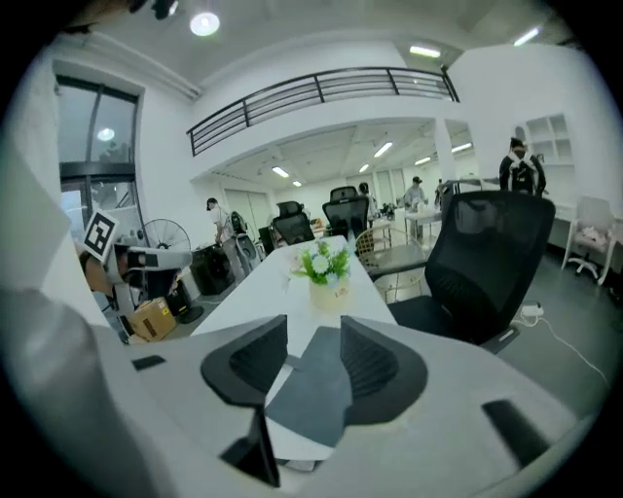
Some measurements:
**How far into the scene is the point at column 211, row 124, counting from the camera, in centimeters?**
231

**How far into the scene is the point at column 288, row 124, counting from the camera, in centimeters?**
214

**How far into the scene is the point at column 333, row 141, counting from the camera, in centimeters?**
324

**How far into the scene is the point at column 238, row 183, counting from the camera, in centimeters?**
447

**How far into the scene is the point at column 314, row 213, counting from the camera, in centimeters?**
586

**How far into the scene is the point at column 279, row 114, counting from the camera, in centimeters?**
224

